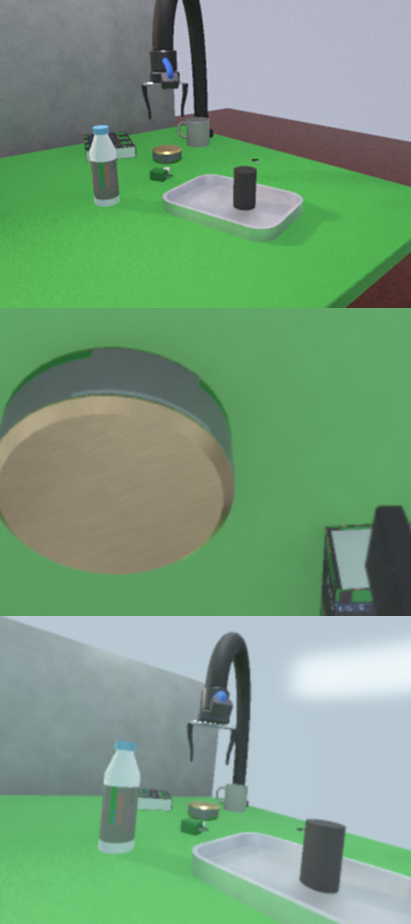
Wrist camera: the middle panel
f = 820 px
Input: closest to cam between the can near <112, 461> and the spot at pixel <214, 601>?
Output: the can near <112, 461>
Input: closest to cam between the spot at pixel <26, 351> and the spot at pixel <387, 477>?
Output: the spot at pixel <26, 351>
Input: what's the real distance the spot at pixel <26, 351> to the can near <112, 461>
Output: 2.0 inches
